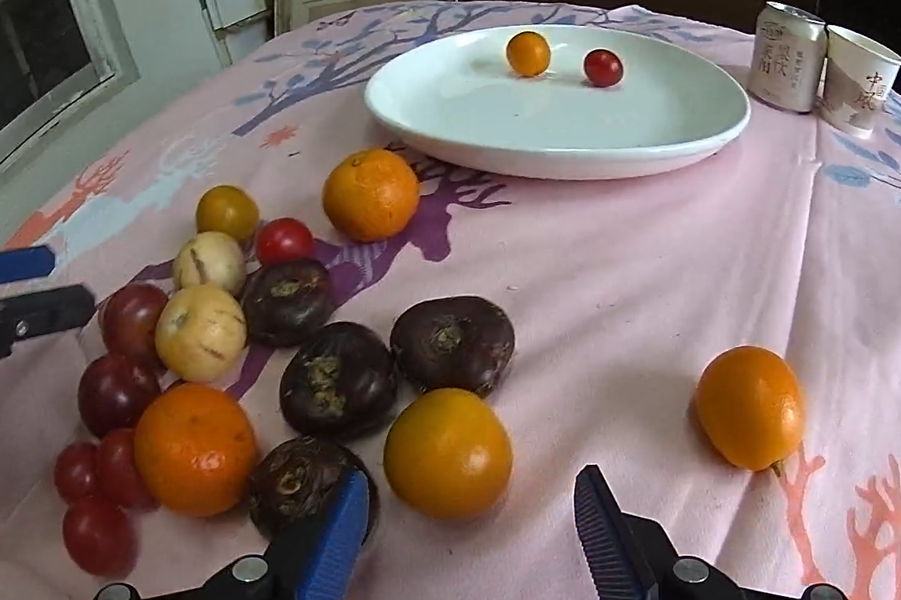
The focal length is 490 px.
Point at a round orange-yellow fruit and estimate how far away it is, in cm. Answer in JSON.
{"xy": [448, 451], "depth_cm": 12.9}
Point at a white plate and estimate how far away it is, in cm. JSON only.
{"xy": [548, 133], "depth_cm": 27.6}
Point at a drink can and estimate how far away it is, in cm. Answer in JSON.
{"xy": [789, 67], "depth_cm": 28.0}
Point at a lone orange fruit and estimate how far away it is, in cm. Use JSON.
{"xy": [750, 407], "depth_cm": 13.1}
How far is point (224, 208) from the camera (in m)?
0.224
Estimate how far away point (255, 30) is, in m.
1.204
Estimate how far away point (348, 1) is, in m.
1.083
